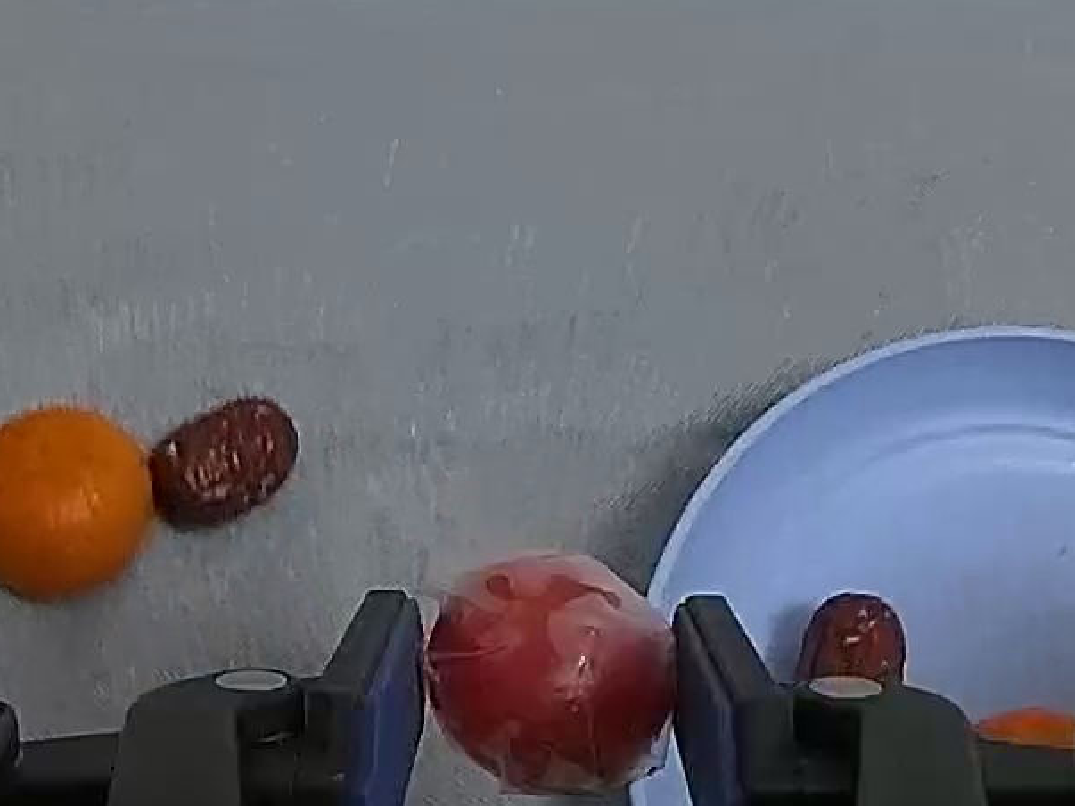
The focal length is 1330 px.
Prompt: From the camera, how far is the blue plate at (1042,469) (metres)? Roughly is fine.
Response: 0.29 m

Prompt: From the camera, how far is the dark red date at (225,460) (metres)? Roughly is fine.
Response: 0.26 m

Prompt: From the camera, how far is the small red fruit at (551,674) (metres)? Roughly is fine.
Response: 0.14 m

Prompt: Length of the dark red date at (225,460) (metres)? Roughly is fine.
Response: 0.03 m

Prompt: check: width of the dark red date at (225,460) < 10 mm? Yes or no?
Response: no

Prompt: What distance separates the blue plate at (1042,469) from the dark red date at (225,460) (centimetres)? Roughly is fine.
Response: 18 cm

